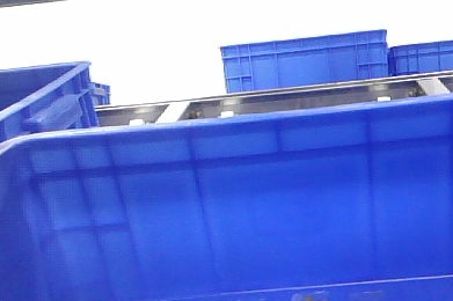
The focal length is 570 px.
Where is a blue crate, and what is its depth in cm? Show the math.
Location: (351, 56)
Edges: (225, 69), (387, 53)
Apparent size = sqrt((387 - 225)**2 + (69 - 53)**2) = 163 px
Physical size ~ 42.6 cm
Distance from the camera = focal length * physical size / apparent size = 570 * 42.6 / 163 = 149.0 cm
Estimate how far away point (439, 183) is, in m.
0.46
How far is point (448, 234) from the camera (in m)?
0.48
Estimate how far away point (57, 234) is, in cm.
48.0
